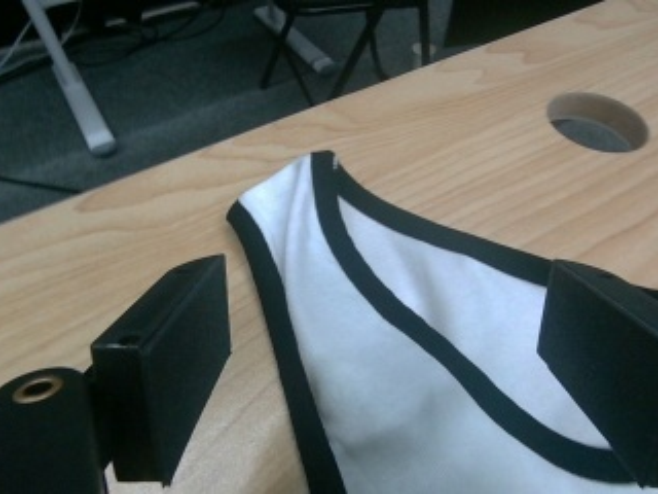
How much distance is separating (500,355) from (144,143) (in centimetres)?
134.2

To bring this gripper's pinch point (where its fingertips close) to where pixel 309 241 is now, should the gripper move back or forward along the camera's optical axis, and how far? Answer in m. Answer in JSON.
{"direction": "forward", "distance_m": 0.044}

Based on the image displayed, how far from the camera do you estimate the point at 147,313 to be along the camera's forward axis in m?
0.07

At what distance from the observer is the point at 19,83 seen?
4.827 feet

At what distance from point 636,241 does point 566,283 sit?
11.1 centimetres

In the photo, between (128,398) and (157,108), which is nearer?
(128,398)

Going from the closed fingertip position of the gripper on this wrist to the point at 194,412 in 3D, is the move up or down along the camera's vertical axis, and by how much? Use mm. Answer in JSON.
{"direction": "down", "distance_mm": 23}

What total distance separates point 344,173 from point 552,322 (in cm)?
11.4

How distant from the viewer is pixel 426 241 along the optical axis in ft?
0.55

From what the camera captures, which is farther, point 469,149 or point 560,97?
point 560,97

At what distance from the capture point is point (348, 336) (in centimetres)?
13.6

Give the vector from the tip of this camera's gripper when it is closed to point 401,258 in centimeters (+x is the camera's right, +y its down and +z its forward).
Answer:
(1.4, -0.3, 5.1)

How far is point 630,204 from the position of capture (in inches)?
7.32

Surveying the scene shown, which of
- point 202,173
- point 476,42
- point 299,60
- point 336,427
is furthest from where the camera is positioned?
point 299,60

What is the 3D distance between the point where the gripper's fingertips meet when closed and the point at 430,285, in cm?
4.9

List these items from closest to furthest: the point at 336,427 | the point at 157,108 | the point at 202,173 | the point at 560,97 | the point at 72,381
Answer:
the point at 72,381 < the point at 336,427 < the point at 202,173 < the point at 560,97 < the point at 157,108

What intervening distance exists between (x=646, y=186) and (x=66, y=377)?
0.23 meters

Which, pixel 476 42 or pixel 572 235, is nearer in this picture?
pixel 572 235

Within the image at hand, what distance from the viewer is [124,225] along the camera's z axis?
179 millimetres

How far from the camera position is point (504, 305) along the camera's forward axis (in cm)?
15.2

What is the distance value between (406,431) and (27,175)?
1.40 m

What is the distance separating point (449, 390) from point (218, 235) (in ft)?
0.33

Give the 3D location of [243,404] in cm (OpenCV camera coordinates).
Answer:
(-2.6, 4.7, 13.5)

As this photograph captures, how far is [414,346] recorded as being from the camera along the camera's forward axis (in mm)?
135

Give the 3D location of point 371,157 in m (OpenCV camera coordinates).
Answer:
(0.019, -0.041, 0.204)

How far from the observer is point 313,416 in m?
0.13

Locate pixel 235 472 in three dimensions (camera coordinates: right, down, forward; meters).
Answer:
(-0.026, 0.062, 0.123)
